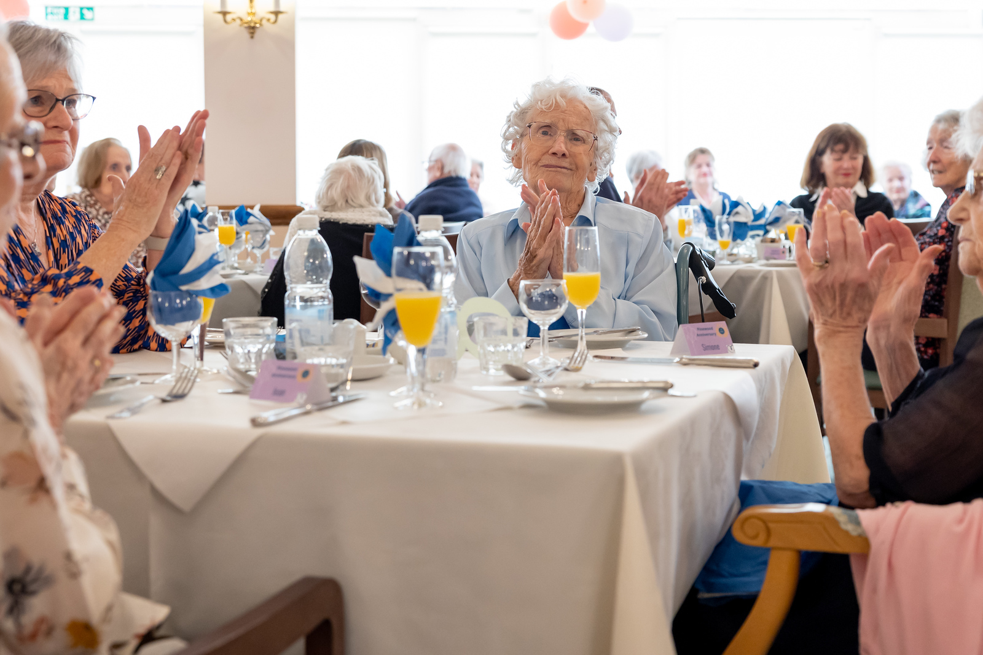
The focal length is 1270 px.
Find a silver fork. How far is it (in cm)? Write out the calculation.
Pixel: (166, 398)
Endpoints: (106, 417), (196, 376)
Span in the image = √((196 - 106)² + (417 - 376)²) = 99 px
Physical span ≈ 13.0 cm
Depth = focal length · physical span / span in the image = 1270 · 13.0 / 99 = 166.8 cm
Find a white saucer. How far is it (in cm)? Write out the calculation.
Pixel: (592, 399)
Endpoints: (519, 393), (665, 395)
Span in the image = √((665 - 519)² + (395 - 393)²) = 146 px
Physical span ≈ 17.4 cm
Depth = focal length · physical span / span in the image = 1270 · 17.4 / 146 = 151.4 cm
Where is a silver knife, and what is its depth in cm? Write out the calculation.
Pixel: (683, 360)
Endpoints: (591, 356), (758, 363)
Span in the image = √((758 - 591)² + (363 - 356)²) = 167 px
Physical span ≈ 24.9 cm
Depth = focal length · physical span / span in the image = 1270 · 24.9 / 167 = 189.4 cm
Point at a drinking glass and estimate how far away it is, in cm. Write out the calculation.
Pixel: (418, 311)
Endpoints: (416, 407), (418, 247)
Span in the image = √((418 - 416)² + (407 - 247)²) = 160 px
Physical span ≈ 19.5 cm
Depth = focal length · physical span / span in the image = 1270 · 19.5 / 160 = 154.8 cm
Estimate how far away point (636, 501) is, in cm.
135.7
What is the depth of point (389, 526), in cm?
143.1
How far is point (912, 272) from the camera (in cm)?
191.8
